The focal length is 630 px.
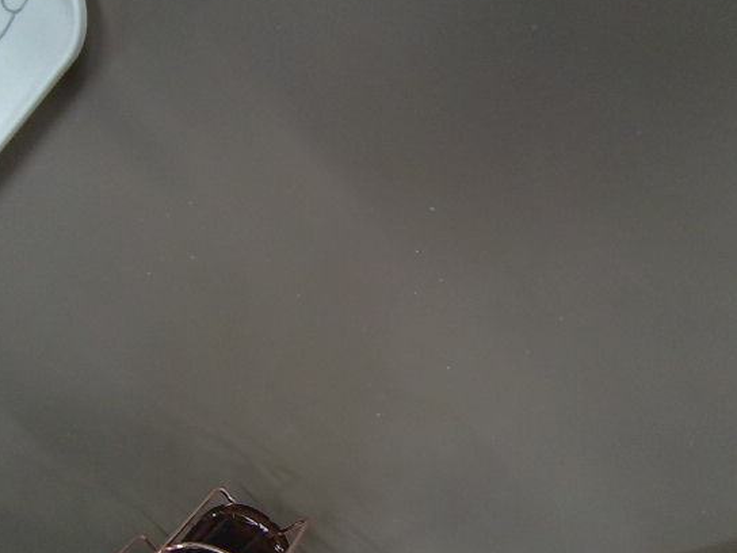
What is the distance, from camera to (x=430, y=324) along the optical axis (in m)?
0.323

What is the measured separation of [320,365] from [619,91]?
7.98 inches

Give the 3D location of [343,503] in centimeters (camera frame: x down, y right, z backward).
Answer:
(14.3, -1.6, -39.3)

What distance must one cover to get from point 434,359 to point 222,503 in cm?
19.2

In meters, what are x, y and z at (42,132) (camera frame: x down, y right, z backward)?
(-0.076, -0.171, -0.327)

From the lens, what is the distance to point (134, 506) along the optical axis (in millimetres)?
441

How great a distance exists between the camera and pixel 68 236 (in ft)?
1.156

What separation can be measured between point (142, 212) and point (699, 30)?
271mm

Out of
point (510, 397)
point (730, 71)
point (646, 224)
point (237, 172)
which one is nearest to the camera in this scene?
point (730, 71)

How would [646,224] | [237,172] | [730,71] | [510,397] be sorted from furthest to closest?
[510,397]
[237,172]
[646,224]
[730,71]

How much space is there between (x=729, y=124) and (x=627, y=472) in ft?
0.605

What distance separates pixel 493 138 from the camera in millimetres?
276

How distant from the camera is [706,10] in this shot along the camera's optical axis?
0.238 metres

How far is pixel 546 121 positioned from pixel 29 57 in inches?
9.84

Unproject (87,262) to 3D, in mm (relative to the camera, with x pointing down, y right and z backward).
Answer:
(-8, -161, -357)

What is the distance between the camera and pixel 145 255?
34.6cm

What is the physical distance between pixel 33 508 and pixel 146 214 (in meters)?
0.286

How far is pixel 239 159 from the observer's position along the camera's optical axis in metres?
0.308

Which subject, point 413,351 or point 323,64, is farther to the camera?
point 413,351

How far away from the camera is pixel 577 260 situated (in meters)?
0.291

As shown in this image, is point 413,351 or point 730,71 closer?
point 730,71

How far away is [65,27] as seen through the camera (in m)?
0.296

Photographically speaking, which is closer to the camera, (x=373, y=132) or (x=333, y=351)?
(x=373, y=132)
